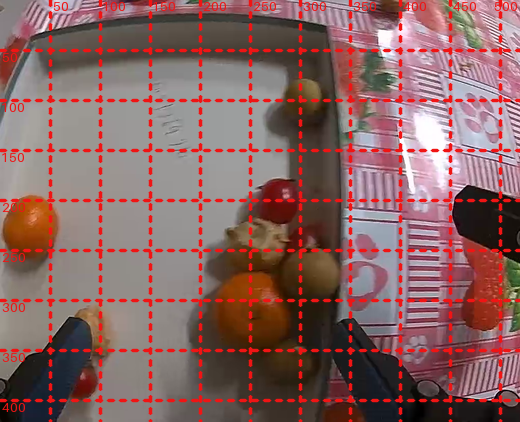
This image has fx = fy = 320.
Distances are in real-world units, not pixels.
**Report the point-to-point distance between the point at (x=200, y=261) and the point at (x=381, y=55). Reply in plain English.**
That's roughly 198 millimeters.

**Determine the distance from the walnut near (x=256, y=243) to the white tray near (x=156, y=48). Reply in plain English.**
It's about 152 millimeters.

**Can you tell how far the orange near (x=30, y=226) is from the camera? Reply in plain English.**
I'd say 140 millimeters.

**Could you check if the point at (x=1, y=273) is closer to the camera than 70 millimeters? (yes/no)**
no

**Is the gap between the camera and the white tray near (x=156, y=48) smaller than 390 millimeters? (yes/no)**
yes

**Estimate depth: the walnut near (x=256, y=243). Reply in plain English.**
The depth is 148 millimeters.

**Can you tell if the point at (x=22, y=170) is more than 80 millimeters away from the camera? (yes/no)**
yes

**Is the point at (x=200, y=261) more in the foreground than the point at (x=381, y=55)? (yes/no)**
yes

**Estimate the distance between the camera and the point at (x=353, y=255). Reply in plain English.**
180 millimeters.

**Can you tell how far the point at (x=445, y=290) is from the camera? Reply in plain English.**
I'd say 178 millimeters.

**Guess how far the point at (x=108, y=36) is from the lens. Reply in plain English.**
178 millimeters from the camera.

